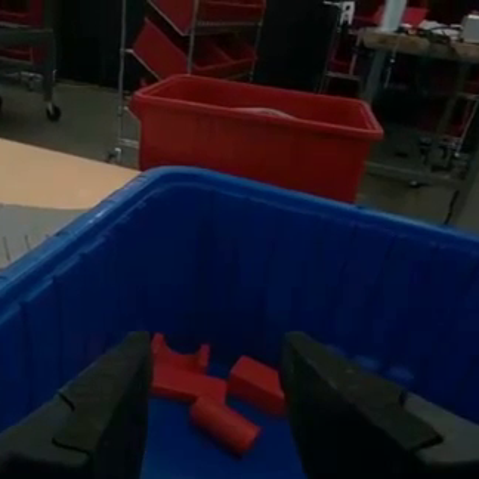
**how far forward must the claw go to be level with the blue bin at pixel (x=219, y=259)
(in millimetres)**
Looking down the gripper's axis, the fingertips are behind the blue bin at pixel (x=219, y=259) by 327mm.

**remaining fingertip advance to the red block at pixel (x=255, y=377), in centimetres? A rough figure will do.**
Ignoring sideways offset, the red block at pixel (x=255, y=377) is ahead of the fingertips along the gripper's pointing direction by 30cm.

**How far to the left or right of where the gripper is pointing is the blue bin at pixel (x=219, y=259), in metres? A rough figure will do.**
With respect to the gripper tips, the lateral displacement of the blue bin at pixel (x=219, y=259) is 0.03m to the right.

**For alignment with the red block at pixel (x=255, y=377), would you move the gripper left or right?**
With the gripper as reference, the red block at pixel (x=255, y=377) sits to the right.

